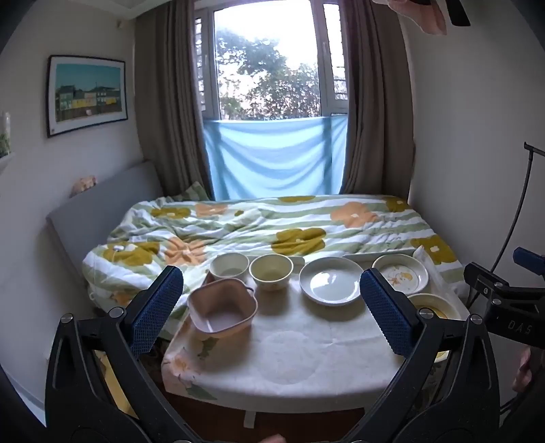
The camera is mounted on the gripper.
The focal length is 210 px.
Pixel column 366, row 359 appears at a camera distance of 0.308 metres.
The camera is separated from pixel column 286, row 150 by 1.661 metres.
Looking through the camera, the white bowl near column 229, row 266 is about 0.597 metres away.
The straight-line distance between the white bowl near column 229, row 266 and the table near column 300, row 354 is 0.335 metres.
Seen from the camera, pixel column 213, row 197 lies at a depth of 1.826 metres.
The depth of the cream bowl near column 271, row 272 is 0.569 metres.
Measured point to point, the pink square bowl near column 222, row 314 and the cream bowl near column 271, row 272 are 0.181 metres apart.
